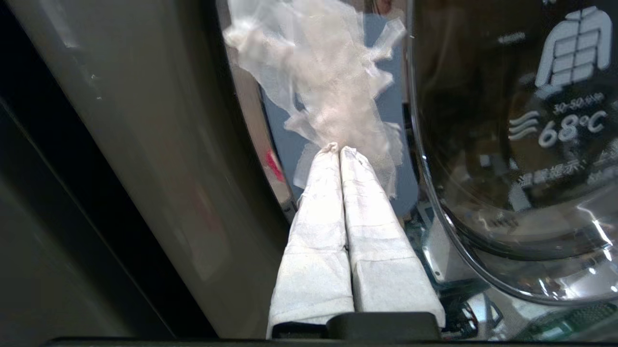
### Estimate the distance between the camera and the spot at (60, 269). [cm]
18.0 cm

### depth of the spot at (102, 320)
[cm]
19.4 cm

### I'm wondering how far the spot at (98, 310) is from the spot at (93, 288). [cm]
1.4 cm

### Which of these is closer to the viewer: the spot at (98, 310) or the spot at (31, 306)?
the spot at (31, 306)

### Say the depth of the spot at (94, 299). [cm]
19.2 cm

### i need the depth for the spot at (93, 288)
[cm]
19.3 cm

